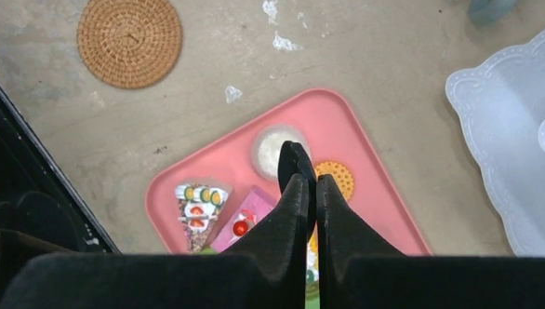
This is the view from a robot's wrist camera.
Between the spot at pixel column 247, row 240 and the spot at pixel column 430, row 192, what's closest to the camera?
the spot at pixel column 247, row 240
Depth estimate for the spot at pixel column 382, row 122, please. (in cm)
about 39 centimetres
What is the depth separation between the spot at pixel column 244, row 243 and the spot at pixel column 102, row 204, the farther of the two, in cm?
about 33 centimetres
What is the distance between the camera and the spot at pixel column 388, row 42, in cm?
about 39 centimetres
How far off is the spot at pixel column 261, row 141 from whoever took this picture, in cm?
about 37 centimetres
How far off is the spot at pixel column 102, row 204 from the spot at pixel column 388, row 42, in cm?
about 32 centimetres
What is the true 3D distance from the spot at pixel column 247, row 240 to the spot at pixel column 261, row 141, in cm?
about 29 centimetres
